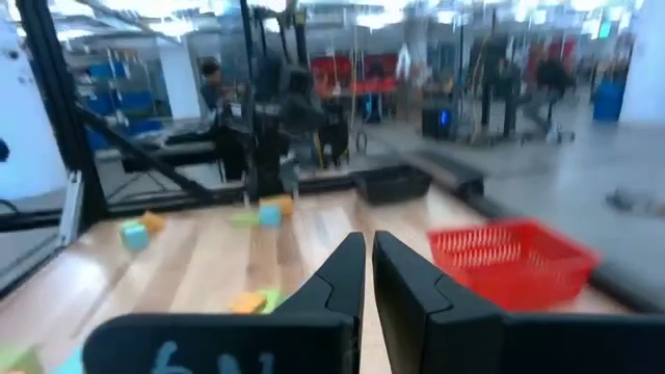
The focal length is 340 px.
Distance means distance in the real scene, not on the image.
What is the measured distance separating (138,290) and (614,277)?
0.580 metres

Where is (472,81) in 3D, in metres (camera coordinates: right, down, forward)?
(1.502, -1.187, 3.726)

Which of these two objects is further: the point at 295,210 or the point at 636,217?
the point at 636,217

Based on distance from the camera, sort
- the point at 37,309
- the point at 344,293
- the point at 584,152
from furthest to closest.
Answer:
the point at 584,152, the point at 37,309, the point at 344,293

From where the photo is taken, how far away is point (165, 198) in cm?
74.1

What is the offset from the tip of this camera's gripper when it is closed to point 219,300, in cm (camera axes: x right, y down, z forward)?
(-15.2, 11.8, 30.5)

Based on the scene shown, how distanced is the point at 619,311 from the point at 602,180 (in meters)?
3.447

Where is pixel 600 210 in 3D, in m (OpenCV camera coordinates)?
(1.980, 0.158, 2.519)

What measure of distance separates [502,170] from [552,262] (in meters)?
3.503

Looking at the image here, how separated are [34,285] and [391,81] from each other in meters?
3.426

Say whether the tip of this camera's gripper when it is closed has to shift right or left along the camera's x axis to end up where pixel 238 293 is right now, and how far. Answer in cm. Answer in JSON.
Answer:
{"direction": "left", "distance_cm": 13.3}

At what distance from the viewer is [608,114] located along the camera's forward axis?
400.5 cm

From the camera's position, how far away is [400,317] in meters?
0.073

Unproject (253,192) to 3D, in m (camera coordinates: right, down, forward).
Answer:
(-0.178, 0.007, 0.731)

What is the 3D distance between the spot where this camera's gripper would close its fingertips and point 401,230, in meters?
0.468

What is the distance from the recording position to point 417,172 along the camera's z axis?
78.7cm

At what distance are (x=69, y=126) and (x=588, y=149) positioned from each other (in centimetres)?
465.3

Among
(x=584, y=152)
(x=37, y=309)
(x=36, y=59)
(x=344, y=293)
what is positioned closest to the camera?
(x=344, y=293)

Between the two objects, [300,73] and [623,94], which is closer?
[300,73]

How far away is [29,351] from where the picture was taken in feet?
1.051

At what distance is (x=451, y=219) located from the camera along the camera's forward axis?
58.6 cm

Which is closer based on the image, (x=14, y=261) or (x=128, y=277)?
(x=128, y=277)

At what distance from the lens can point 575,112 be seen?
4067 mm

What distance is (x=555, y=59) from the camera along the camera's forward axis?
12.391ft

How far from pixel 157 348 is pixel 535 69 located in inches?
180.62

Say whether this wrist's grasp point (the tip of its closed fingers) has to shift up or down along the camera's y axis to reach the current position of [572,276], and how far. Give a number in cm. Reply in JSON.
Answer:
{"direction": "down", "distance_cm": 7.2}

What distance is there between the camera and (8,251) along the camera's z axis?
1.896 feet
